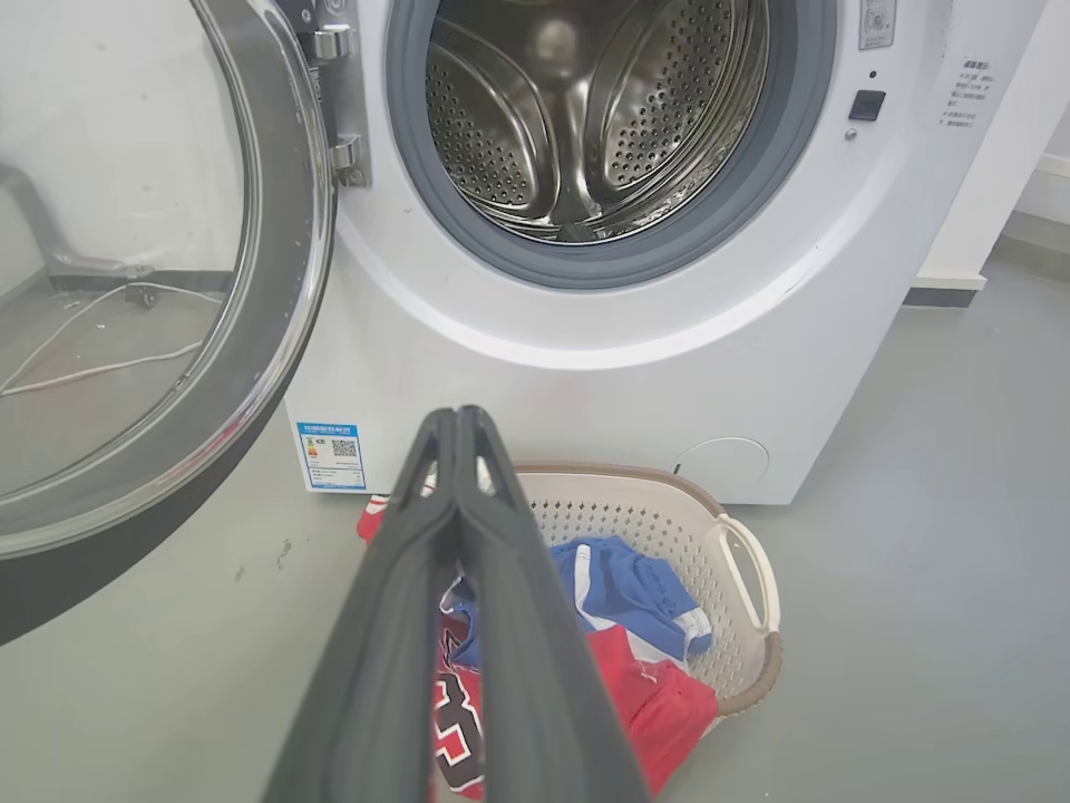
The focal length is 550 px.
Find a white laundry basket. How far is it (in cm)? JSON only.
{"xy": [642, 505], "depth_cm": 57.3}
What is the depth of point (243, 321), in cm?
34.5
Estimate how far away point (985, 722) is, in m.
0.500
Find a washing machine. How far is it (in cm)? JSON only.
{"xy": [706, 187], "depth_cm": 49.1}
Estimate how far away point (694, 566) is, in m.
0.544
